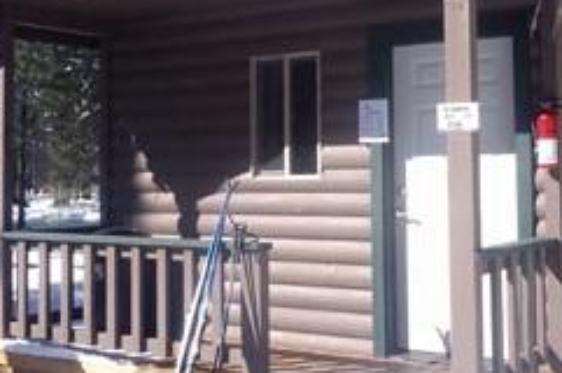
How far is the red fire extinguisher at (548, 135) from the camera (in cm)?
528.9
